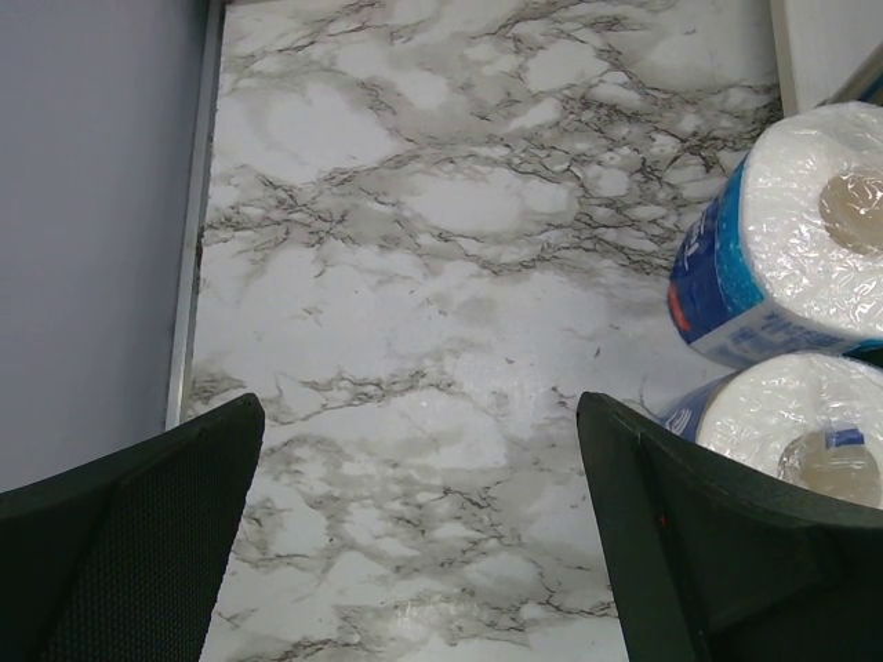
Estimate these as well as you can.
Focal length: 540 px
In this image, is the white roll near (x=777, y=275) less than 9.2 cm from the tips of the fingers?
No

